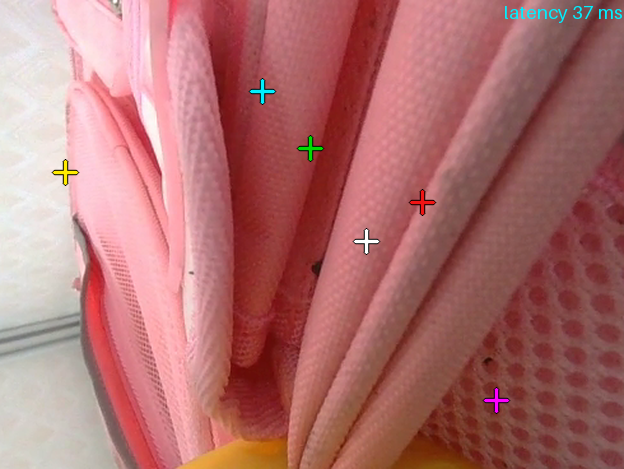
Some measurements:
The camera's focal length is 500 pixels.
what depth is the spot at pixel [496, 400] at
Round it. About 7 centimetres
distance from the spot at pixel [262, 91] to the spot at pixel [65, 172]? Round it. About 49 centimetres
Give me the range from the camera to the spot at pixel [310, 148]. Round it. About 7 centimetres
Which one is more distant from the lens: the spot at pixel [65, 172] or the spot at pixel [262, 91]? The spot at pixel [65, 172]
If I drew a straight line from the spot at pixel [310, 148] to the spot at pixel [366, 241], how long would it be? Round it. About 2 centimetres
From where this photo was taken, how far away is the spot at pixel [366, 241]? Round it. About 6 centimetres
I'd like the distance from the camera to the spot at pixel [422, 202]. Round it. About 5 centimetres
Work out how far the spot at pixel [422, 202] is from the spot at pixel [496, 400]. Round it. About 3 centimetres
